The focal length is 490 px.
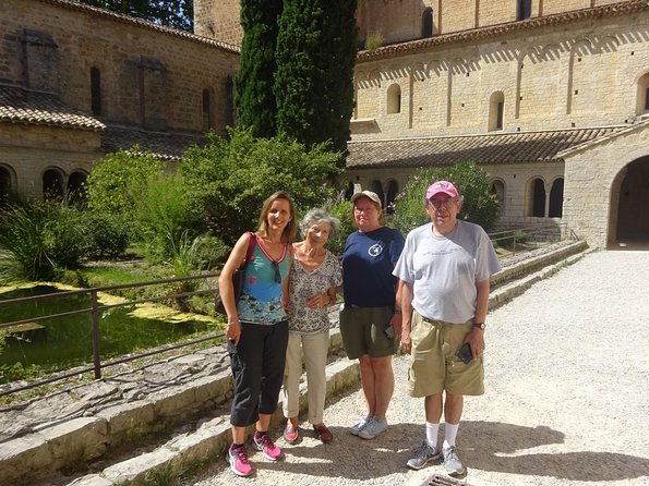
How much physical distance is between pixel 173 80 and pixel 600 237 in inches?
768

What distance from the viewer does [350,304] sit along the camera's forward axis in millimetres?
3568

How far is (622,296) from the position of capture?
8797 mm

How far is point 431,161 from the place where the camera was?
20377 mm

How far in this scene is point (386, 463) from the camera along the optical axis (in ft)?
11.2

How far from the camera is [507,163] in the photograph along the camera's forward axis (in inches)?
737

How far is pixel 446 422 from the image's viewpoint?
330 cm

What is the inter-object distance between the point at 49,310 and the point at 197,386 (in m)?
5.56

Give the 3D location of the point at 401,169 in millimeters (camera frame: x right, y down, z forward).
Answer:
(3428, -3254, 21549)

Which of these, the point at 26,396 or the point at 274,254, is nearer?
the point at 274,254

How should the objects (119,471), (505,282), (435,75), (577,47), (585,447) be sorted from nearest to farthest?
(119,471) < (585,447) < (505,282) < (577,47) < (435,75)

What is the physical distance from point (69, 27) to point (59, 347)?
1816 centimetres

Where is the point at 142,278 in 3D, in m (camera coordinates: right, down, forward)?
(-3.49, 0.68, 9.51)

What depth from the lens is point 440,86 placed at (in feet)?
76.7

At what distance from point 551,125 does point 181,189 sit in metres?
16.8

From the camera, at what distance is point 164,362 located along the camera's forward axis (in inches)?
178

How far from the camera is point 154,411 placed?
3.60 metres

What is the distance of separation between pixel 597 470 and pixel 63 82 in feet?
73.7

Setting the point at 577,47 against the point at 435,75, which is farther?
the point at 435,75

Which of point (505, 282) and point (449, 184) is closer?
point (449, 184)

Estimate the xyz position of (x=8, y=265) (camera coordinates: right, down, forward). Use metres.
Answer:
(-6.28, 0.44, 9.93)

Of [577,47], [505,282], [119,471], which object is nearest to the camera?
[119,471]

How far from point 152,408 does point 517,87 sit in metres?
21.9
